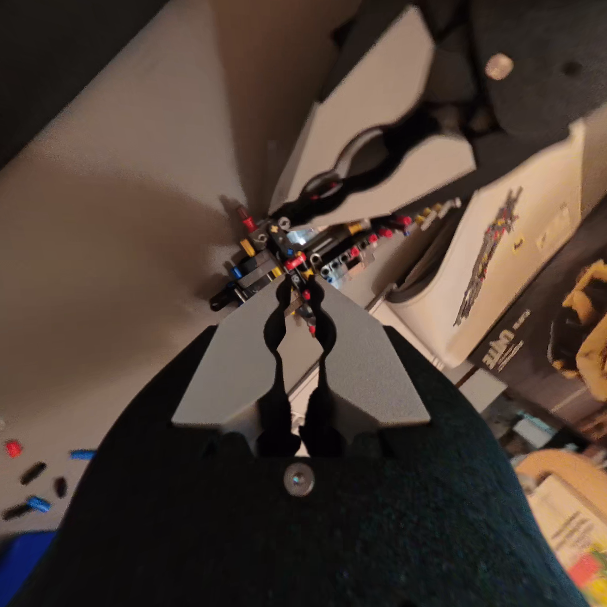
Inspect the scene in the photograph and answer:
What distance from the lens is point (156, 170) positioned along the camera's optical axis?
13.8 centimetres

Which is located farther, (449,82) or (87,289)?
(87,289)

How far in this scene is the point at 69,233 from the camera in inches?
5.27

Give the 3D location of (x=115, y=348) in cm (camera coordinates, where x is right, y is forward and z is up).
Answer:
(-12.4, 16.8, -3.0)

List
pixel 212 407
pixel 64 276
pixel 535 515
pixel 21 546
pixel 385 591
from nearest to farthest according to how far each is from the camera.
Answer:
pixel 385 591
pixel 212 407
pixel 64 276
pixel 21 546
pixel 535 515

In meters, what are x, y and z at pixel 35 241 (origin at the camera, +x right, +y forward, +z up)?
(-0.136, 0.130, 0.031)

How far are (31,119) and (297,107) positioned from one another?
0.411 ft

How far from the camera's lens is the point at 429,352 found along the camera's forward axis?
32.7 cm

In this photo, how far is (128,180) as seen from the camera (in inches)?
5.29

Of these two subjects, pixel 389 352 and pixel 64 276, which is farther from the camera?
pixel 64 276

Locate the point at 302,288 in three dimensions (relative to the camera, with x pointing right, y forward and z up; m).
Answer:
(-0.001, 0.185, 0.011)

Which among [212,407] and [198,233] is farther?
[198,233]

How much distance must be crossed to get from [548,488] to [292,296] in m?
0.369

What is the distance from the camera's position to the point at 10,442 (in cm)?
16.4

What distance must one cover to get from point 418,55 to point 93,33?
12.5 cm

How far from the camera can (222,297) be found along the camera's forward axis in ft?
0.559

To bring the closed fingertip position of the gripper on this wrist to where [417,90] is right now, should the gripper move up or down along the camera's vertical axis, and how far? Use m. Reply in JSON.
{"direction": "up", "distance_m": 0.067}

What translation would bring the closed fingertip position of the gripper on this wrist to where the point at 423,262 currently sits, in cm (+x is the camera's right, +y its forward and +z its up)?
(11.2, 8.5, 2.3)

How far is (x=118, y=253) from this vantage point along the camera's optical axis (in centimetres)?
14.6

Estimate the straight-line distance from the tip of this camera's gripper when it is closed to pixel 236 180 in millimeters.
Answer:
72

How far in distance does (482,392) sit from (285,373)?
0.426 meters

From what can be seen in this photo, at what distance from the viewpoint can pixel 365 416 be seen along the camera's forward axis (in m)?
0.065

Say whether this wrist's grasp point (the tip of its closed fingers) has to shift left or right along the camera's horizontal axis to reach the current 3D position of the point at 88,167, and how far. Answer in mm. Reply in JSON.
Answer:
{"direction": "left", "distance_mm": 105}

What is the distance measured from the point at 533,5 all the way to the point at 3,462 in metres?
0.345

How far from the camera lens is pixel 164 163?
137 millimetres

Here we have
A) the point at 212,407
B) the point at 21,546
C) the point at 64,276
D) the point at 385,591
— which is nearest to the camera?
the point at 385,591
